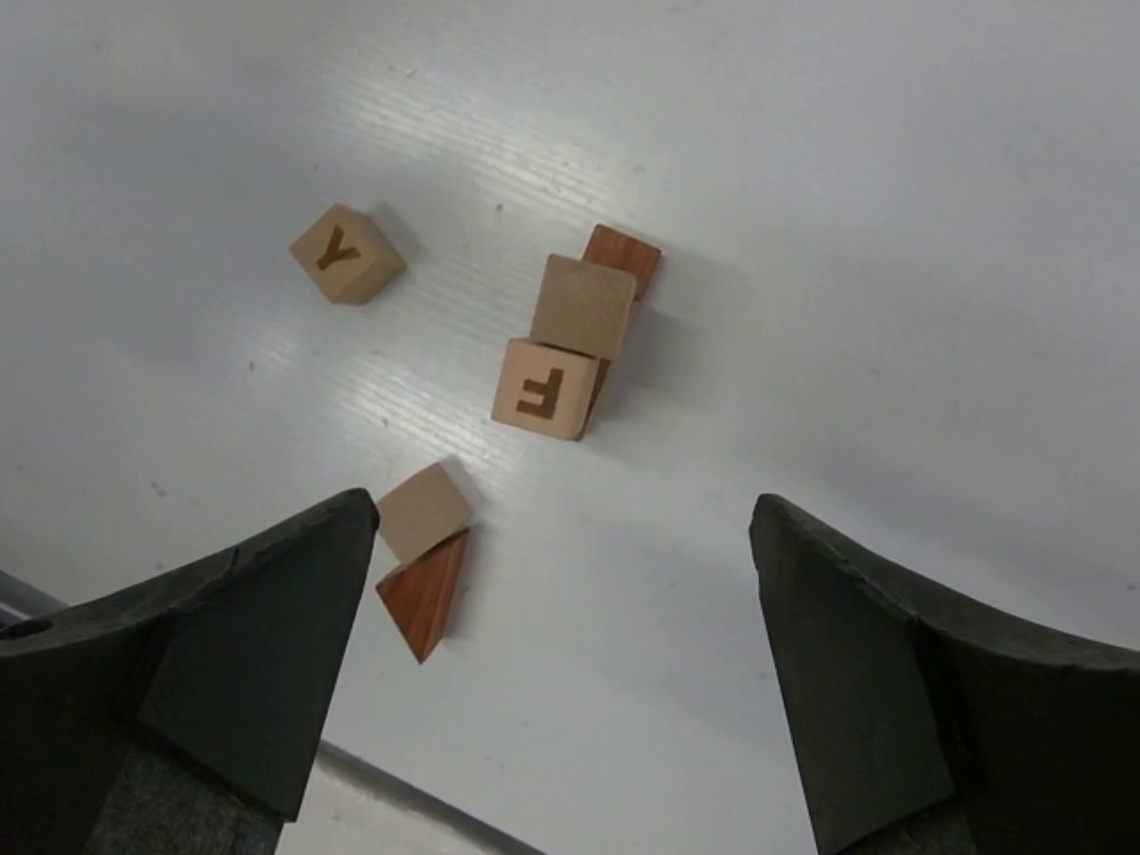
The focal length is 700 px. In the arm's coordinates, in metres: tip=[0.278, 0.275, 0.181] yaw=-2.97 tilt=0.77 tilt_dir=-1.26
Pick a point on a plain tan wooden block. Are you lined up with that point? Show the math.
Plain tan wooden block: pixel (583, 307)
Where the gripper would land if lowered straight down: (628, 422)
Error right in the image ≈ -0.009 m
Error up in the image ≈ 0.047 m
Image right, in the arm's axes = (cos(yaw), sin(yaw)) = (cos(-2.97), sin(-2.97)) = (-0.985, -0.171)
Image up, in the arm's axes = (-sin(yaw), cos(yaw)) = (0.171, -0.985)
Move = error right * image right + error up * image up = -0.009 * (-0.985, -0.171) + 0.047 * (0.171, -0.985) = (0.017, -0.045) m
New position = tip + move = (0.278, 0.275) + (0.017, -0.045) = (0.295, 0.230) m
Distance to move = sqrt(0.017^2 + (-0.045)^2) = 0.048 m
Lined up (within 0.02 m)? 0.048 >= 0.02, so no
